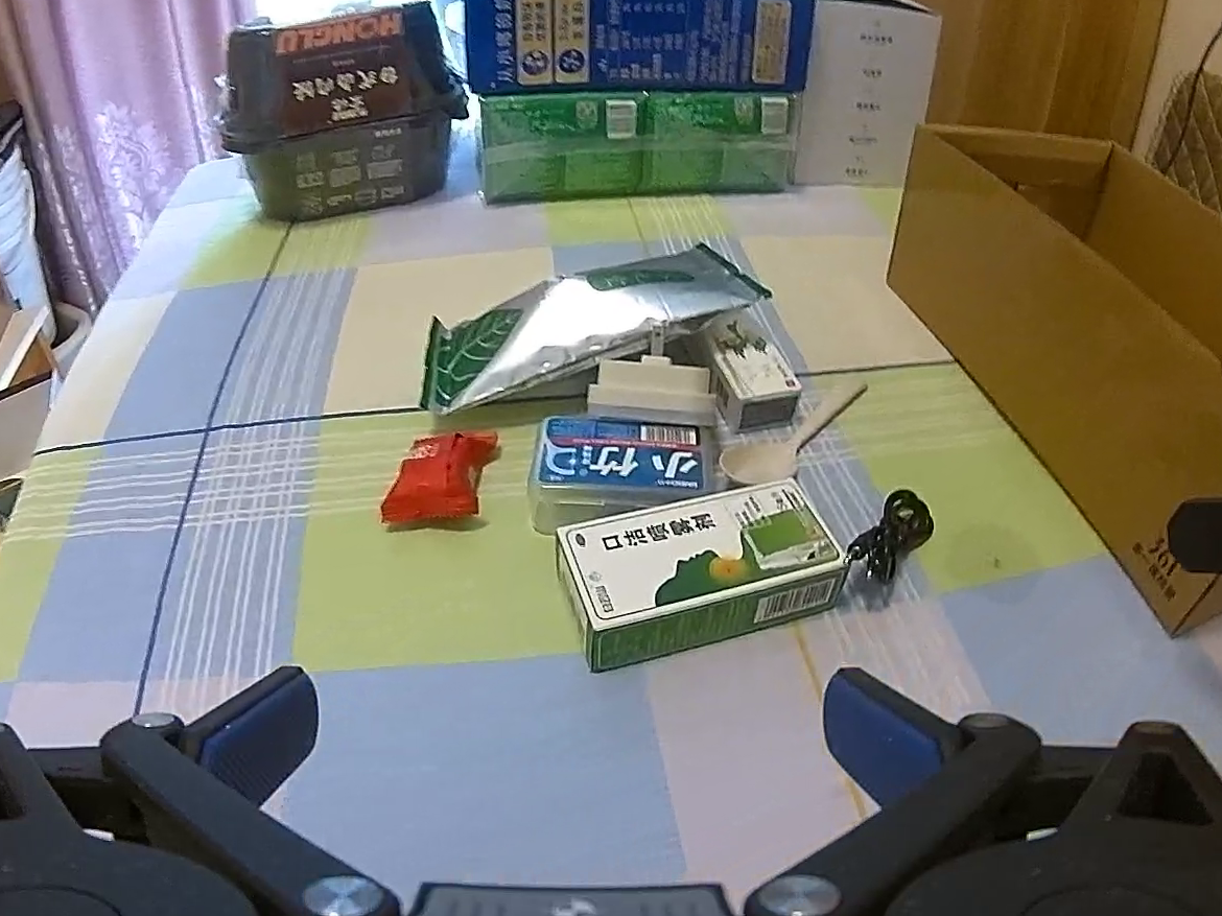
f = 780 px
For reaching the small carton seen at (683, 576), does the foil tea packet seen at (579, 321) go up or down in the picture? Down
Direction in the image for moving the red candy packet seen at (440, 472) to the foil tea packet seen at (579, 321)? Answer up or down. Up
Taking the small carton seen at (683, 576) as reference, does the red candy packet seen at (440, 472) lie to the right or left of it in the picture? Left
